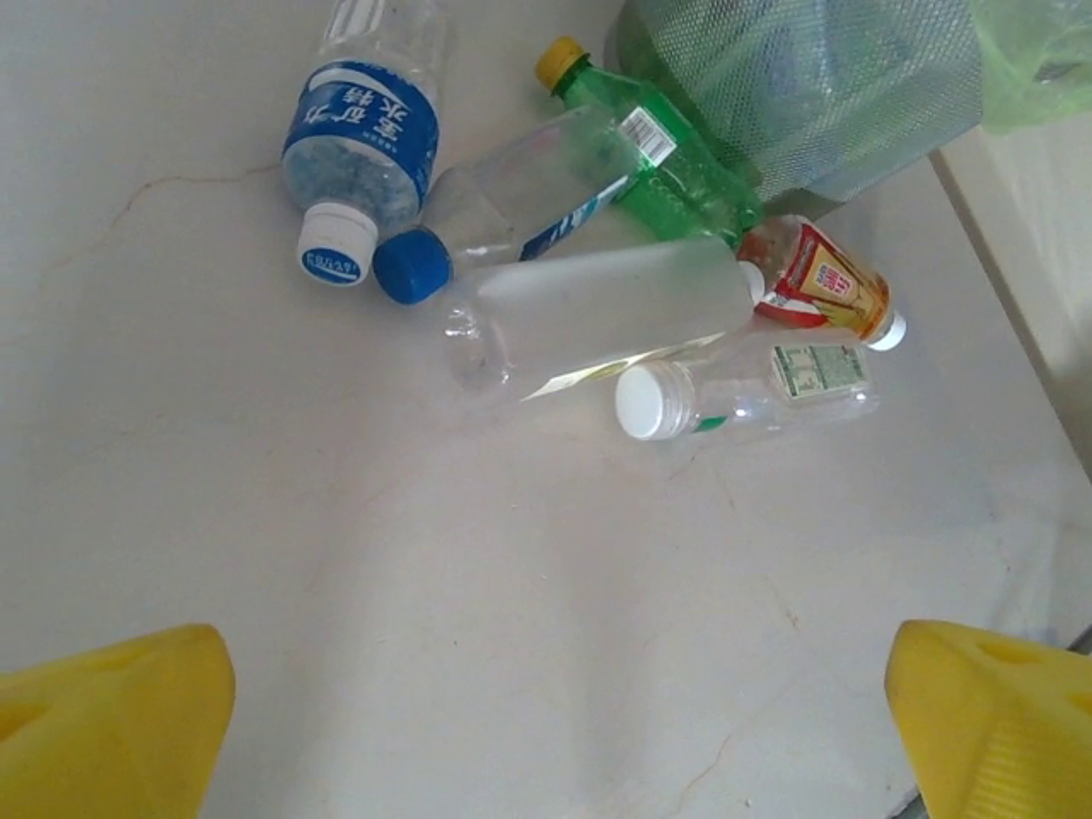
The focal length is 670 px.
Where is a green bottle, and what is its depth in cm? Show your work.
Pixel: (685, 197)
Edge pixels: (549, 49), (731, 246)
Size in pixels = sqrt((731 - 549)^2 + (246 - 49)^2) = 268 px
Real size: about 15.5 cm
Depth = focal length * real size / size in pixels = 670 * 15.5 / 268 = 38.8 cm
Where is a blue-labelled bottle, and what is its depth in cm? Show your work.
Pixel: (362, 140)
Edge pixels: (292, 120), (435, 153)
Size in pixels = sqrt((435 - 292)^2 + (153 - 120)^2) = 147 px
Real size: about 6.1 cm
Depth = focal length * real size / size in pixels = 670 * 6.1 / 147 = 27.8 cm
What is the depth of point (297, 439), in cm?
28.2
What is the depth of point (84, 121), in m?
0.282
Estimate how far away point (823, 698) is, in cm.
37.4
